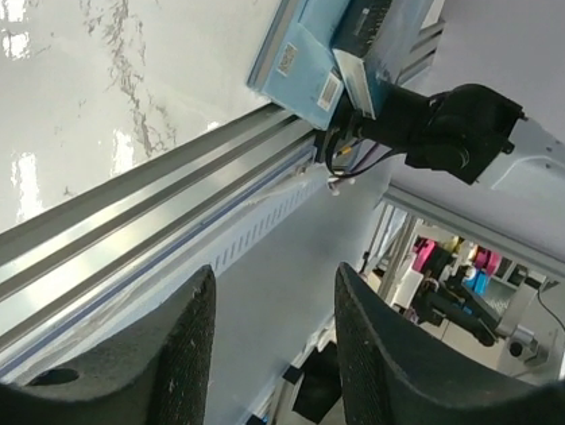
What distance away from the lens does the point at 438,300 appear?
154.9cm

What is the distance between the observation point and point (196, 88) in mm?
290

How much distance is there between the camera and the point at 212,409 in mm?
579

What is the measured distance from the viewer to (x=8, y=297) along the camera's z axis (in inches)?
9.08

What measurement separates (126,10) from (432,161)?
0.356 meters

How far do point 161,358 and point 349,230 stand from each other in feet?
2.413

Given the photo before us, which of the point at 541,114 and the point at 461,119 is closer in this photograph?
the point at 461,119

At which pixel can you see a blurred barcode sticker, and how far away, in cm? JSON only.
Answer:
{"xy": [329, 93], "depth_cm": 44.0}

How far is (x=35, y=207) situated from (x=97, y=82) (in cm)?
5.9

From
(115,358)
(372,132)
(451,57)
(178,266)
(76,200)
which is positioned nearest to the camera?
(115,358)

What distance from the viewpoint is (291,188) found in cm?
46.7

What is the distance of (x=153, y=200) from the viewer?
0.986ft

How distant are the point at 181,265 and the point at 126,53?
0.169 m

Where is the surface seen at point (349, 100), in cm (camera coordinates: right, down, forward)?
(6.3, -10.6, 49.7)

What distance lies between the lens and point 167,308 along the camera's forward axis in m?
0.104

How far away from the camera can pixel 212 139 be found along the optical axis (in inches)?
13.00

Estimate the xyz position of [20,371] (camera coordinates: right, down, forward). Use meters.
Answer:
(-0.125, 0.076, 0.252)

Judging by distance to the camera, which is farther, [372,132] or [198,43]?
[372,132]
